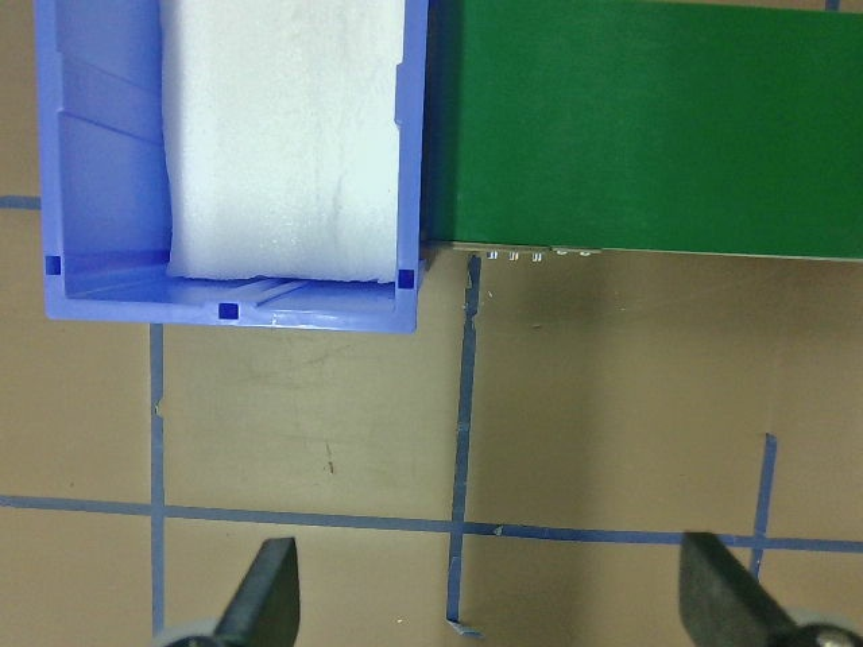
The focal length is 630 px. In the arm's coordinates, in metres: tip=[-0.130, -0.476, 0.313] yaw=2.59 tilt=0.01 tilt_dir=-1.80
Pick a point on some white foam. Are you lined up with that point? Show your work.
White foam: at (279, 86)
Spot straight below the gripper: (456, 359)
Gap right in the image ≈ -0.117 m
Gap up in the image ≈ 0.194 m
Image right, in the arm's axes = (cos(yaw), sin(yaw)) = (cos(2.59), sin(2.59)) = (-0.852, 0.524)
Image up, in the arm's axes = (-sin(yaw), cos(yaw)) = (-0.524, -0.852)
Move = gap right * image right + gap up * image up = -0.117 * (-0.852, 0.524) + 0.194 * (-0.524, -0.852) = (-0.002, -0.227) m
New position = tip + move = (-0.130, -0.476) + (-0.002, -0.227) = (-0.132, -0.703) m
Length of the move = sqrt((-0.002)^2 + (-0.227)^2) = 0.227 m
Lined up (within 0.02 m)? 0.227 >= 0.02, so no
